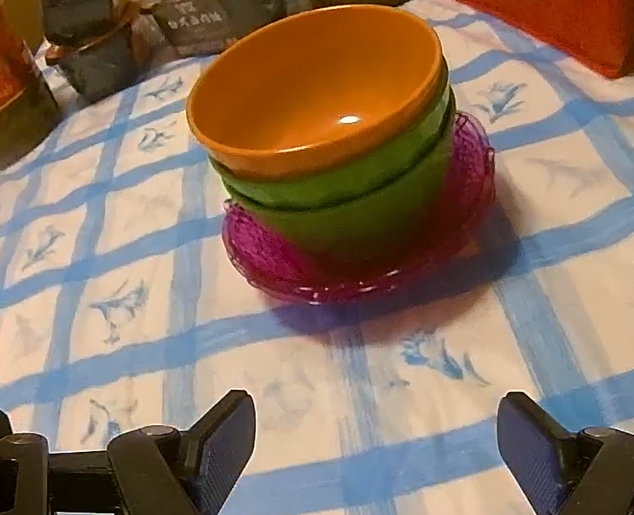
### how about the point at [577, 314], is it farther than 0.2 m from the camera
Yes.

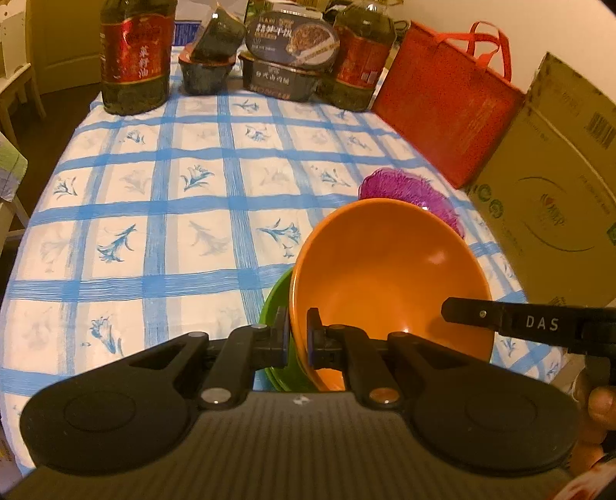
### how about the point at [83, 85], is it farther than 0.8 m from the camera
Yes.

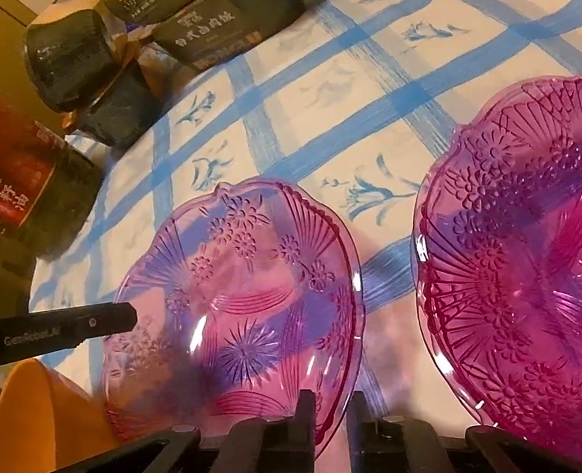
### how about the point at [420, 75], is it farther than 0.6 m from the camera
No.

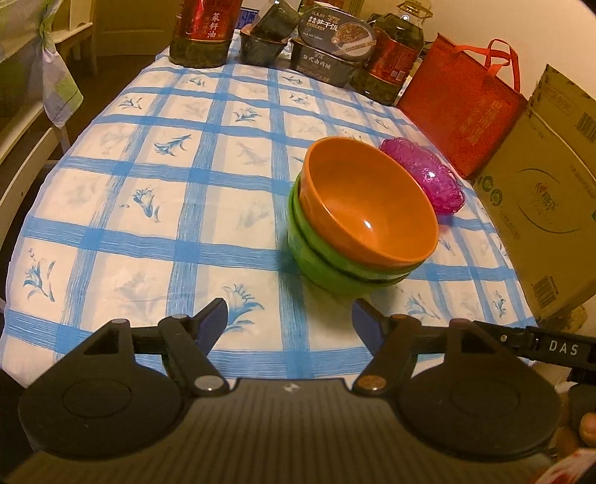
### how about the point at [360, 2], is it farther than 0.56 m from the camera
Yes.

